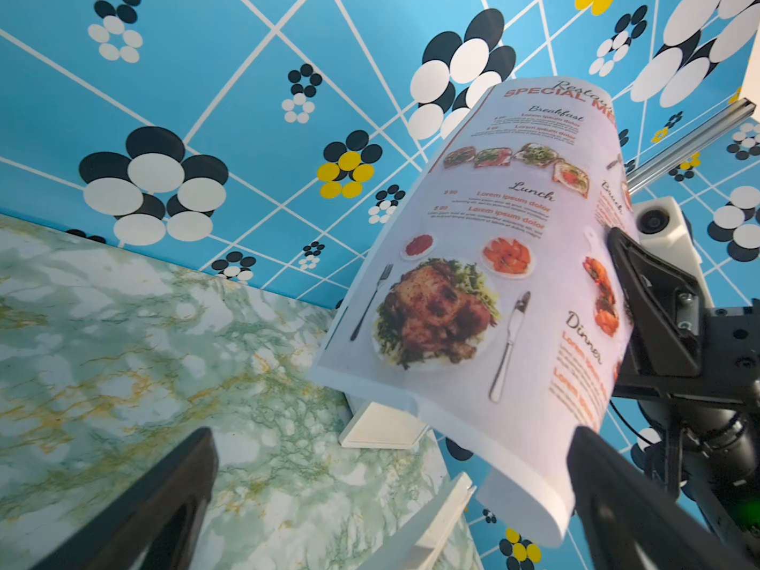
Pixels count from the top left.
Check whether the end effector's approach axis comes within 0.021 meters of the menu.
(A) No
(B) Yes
(A)
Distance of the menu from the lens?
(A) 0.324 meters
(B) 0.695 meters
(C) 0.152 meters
(C)
